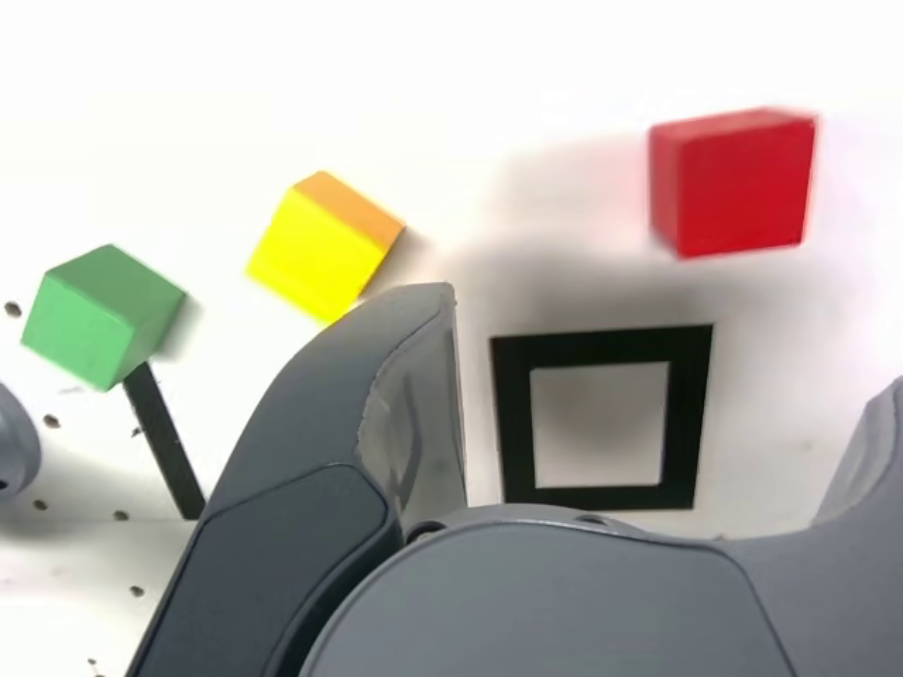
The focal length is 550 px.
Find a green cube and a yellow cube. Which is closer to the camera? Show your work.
Green cube: pixel (102, 313), depth: about 21.7 cm
Yellow cube: pixel (328, 240), depth: about 19.4 cm
Compare the depths: 19.4 < 21.7
Answer: yellow cube
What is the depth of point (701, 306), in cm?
23.4
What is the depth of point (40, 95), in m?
0.221
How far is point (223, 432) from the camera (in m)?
0.289
